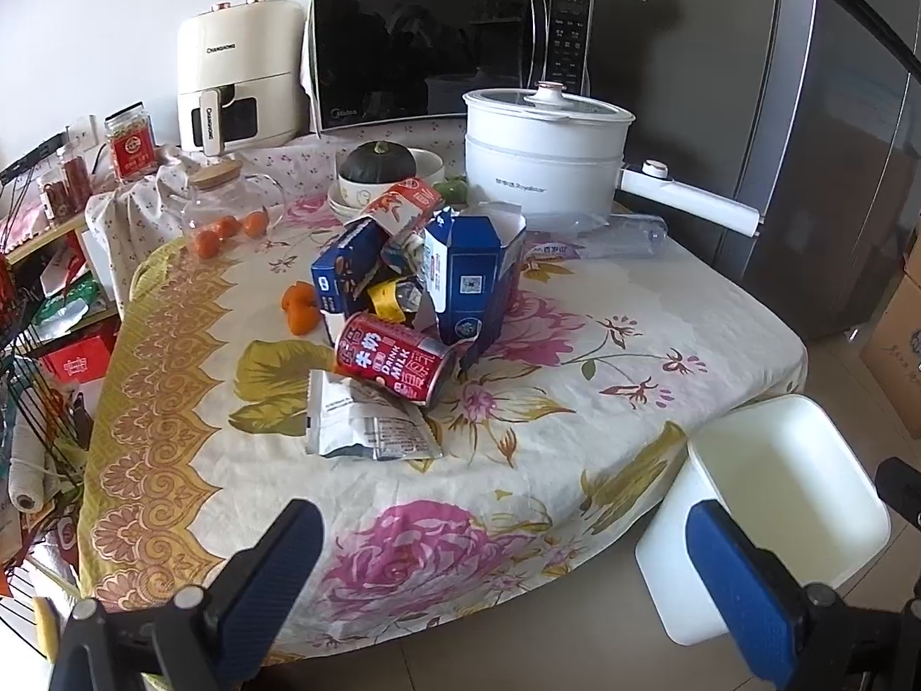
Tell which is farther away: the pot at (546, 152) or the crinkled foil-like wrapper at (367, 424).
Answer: I think the pot.
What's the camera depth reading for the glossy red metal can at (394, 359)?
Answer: Close to 30.6 centimetres.
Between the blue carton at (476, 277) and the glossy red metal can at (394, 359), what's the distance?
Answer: That's roughly 8.4 centimetres.
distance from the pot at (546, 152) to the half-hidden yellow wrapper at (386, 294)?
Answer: Around 27.2 centimetres.
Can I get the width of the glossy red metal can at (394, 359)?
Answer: It's about 4.7 centimetres across.
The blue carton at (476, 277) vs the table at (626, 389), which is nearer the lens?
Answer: That's the blue carton.
